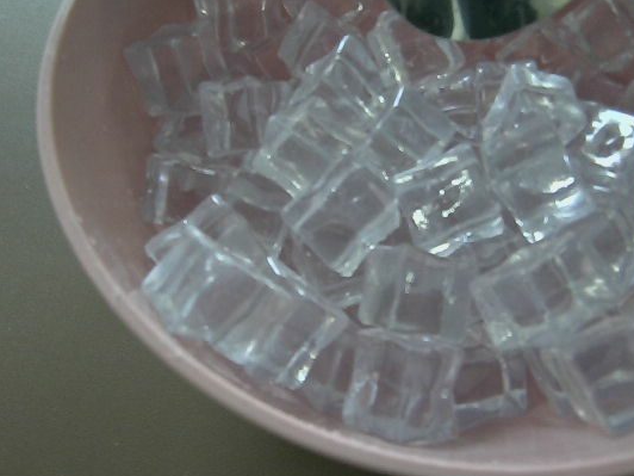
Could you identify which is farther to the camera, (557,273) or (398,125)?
(398,125)

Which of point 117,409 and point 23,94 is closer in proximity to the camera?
point 117,409

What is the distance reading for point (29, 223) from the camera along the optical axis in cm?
22.5

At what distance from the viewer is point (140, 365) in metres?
0.199

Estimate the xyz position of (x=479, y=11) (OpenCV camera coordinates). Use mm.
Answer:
(43, -61, 147)

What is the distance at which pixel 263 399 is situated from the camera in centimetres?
9.1

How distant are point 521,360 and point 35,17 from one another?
277 millimetres

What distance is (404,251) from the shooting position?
0.138m

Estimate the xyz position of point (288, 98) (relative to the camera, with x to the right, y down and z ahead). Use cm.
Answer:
(-0.8, -4.2, 16.5)

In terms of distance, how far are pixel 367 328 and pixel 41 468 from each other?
13.0 cm

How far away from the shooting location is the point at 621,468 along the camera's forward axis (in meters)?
0.086

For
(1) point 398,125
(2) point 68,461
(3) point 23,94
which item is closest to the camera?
(1) point 398,125

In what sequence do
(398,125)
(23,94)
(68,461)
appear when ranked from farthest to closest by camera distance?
(23,94), (68,461), (398,125)

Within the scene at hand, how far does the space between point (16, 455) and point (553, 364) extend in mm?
171

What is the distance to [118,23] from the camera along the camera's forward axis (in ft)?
0.501

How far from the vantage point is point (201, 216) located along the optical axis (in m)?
0.130

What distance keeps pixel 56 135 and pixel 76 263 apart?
0.112 meters

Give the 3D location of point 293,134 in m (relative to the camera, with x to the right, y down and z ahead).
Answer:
(-0.007, -0.029, 0.156)

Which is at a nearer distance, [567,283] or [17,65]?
[567,283]

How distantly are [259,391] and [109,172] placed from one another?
0.232 feet

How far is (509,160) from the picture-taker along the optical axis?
15.5 centimetres

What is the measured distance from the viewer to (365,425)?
0.118 meters

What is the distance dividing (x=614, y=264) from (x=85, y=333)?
0.573 ft
